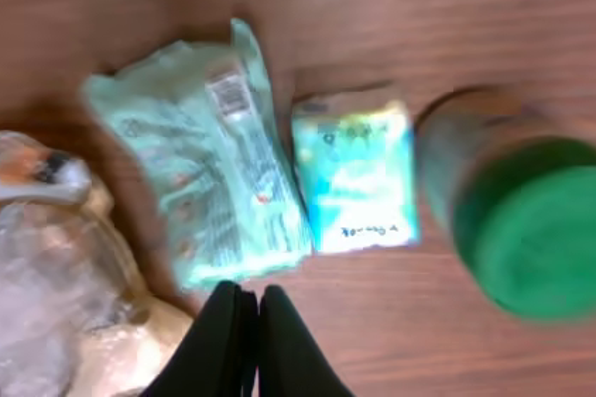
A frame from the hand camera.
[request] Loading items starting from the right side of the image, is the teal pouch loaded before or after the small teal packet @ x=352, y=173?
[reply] After.
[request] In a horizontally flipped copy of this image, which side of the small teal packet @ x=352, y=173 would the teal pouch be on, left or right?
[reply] Right.
